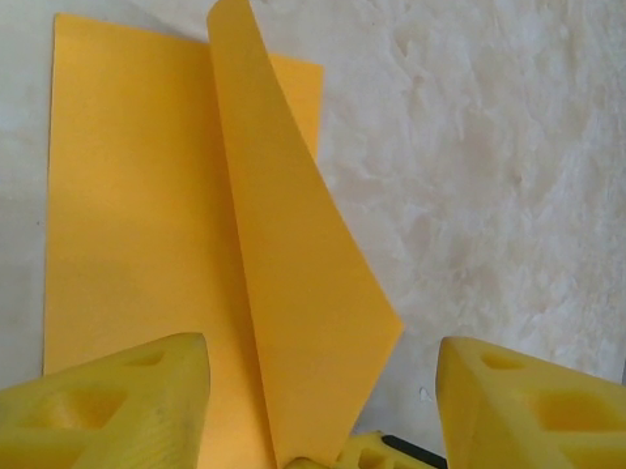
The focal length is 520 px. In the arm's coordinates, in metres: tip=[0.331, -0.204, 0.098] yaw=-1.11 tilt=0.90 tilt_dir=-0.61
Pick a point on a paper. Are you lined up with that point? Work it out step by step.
Paper: pixel (143, 246)
Where the gripper would land, going straight down: (109, 276)
Error right in the picture: about 0.010 m
Error up in the picture: about 0.007 m
Picture right, in the arm's axes = (cos(yaw), sin(yaw)) = (cos(-1.11), sin(-1.11)) = (0.445, -0.896)
Picture up, in the arm's axes = (-sin(yaw), cos(yaw)) = (0.896, 0.445)
Move = error right * picture right + error up * picture up = 0.010 * (0.445, -0.896) + 0.007 * (0.896, 0.445) = (0.011, -0.006) m
Target = tip + move = (0.331, -0.204) + (0.011, -0.006) = (0.342, -0.210) m
Distance to move = sqrt(0.011^2 + (-0.006)^2) = 0.013 m
Lined up (within 0.02 m)? 0.013 < 0.02, so yes
